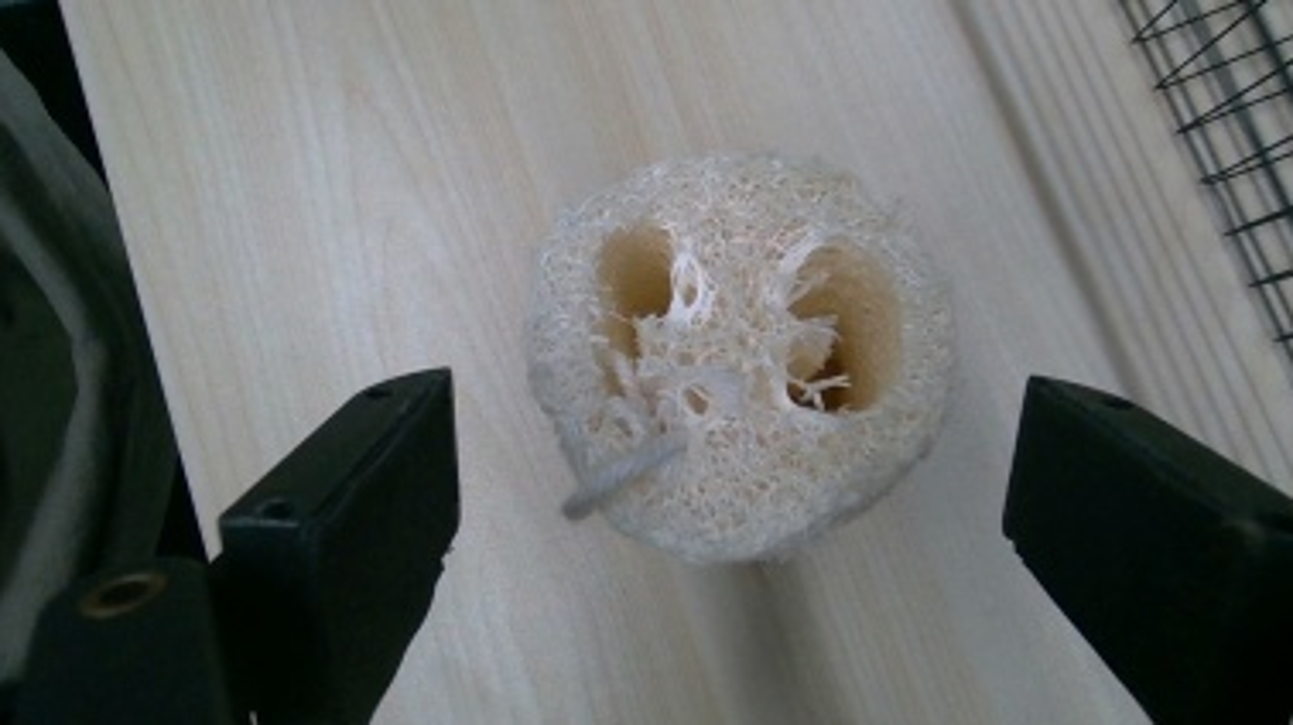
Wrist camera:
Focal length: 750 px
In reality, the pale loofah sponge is 58 millimeters wide.
